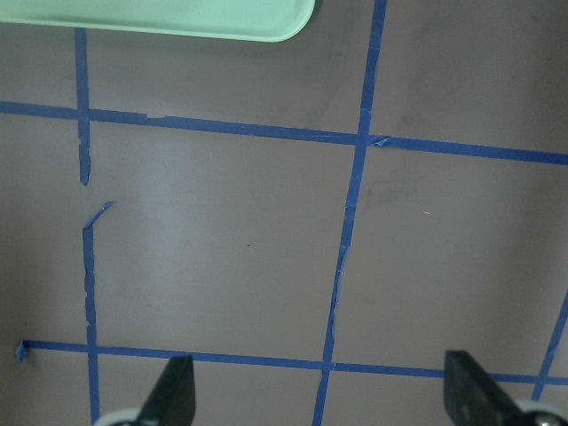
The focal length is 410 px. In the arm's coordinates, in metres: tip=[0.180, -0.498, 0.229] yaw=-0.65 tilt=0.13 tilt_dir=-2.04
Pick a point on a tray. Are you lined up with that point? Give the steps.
Tray: at (177, 19)
Going straight down, the gripper lands at: (294, 219)
Gap right in the image ≈ -0.093 m
Gap up in the image ≈ 0.172 m
Image right, in the arm's axes = (cos(yaw), sin(yaw)) = (cos(-0.65), sin(-0.65)) = (0.796, -0.605)
Image up, in the arm's axes = (-sin(yaw), cos(yaw)) = (0.605, 0.796)
Move = gap right × image right + gap up × image up = -0.093 × (0.796, -0.605) + 0.172 × (0.605, 0.796) = (0.030, 0.193) m
Target = tip + move = (0.180, -0.498) + (0.030, 0.193) = (0.210, -0.305) m
Distance to move = √(0.030² + 0.193²) = 0.195 m
Lined up (within 0.02 m)? 0.195 ≥ 0.02, so no
